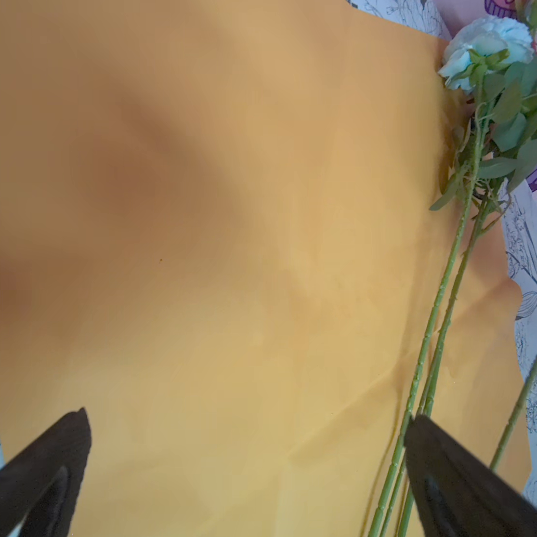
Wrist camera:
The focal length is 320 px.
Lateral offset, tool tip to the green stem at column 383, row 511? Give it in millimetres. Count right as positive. 110
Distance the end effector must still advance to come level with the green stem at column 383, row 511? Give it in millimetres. 76
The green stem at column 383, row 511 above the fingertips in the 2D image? no
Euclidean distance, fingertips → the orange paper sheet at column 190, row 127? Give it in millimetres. 143
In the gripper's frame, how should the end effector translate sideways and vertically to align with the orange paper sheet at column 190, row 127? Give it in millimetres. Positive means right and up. [-27, 63]
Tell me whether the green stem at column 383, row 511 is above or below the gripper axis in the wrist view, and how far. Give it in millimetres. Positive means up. -195
